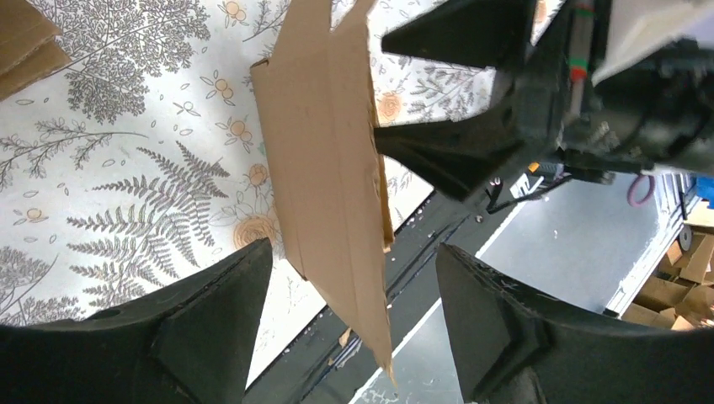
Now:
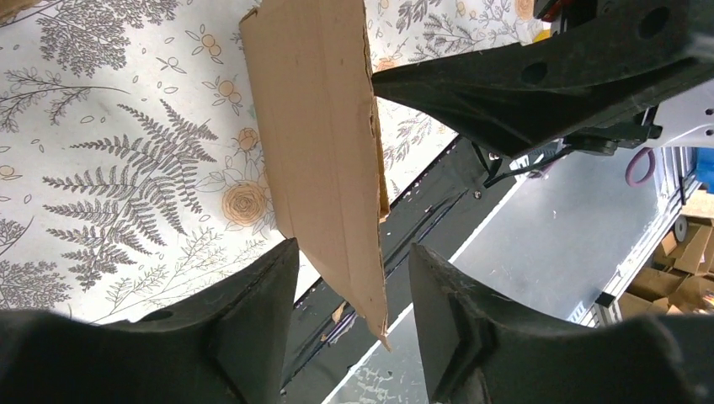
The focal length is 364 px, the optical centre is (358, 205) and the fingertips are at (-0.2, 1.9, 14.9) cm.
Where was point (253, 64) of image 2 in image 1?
[263, 106]
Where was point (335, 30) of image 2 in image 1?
[346, 96]
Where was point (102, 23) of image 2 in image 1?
[124, 74]
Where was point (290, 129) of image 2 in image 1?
[300, 172]
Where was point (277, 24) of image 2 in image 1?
[287, 76]
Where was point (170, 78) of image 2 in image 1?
[185, 121]
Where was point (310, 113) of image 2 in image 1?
[321, 163]
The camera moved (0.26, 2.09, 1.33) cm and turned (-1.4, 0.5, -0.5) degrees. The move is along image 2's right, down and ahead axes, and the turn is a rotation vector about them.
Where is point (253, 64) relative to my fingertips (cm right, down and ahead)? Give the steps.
In image 1: (263, 106)
Lens distortion: small
Without the rotation = (263, 106) rotated by (1.4, -0.5, 0.5) degrees = (260, 95)
Disparity in y = 95 - 64 = 31 px
Pixels from centre = 95 - 205 = -110 px
Depth = (focal length × move down - pixels from centre × move ahead) / disparity = (364 × 2.09 - (-110) × 1.33) / 31 = (760.76 - (-146.3)) / 31 = 907.06 / 31 = 29.3 cm
Right of the camera ≈ -8.6 cm
Down from the camera ≈ -11.5 cm
From the fingertips = (right, down, depth) - fingertips = (-8.6, -11.5, 29.3) - (-0.2, 1.9, 14.9) = (-8.4, -13.4, 14.4) cm
Would the fingertips close on that exact spot? no
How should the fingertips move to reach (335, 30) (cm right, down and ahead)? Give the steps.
In image 1: (346, 96)
Lens distortion: small
Without the rotation = (346, 96) rotated by (1.4, -0.5, 0.5) degrees = (344, 86)
Disparity in y = 86 - 30 = 56 px
Pixels from centre = 86 - 205 = -119 px
Depth = (focal length × move down - pixels from centre × move ahead) / disparity = (364 × 2.09 - (-119) × 1.33) / 56 = (760.76 - (-158.27)) / 56 = 919.03 / 56 = 16.4 cm
Right of the camera = (x - centre x) × depth / focal length = (335 - 358) × 16.4 / 364 = -1.0 cm
Down from the camera = (y - centre y) × depth / focal length = (30 - 205) × 16.4 / 364 = -7.9 cm
From the fingertips = (right, down, depth) - fingertips = (-1.0, -7.9, 16.4) - (-0.2, 1.9, 14.9) = (-0.8, -9.8, 1.5) cm
Would the fingertips close on that exact spot? no
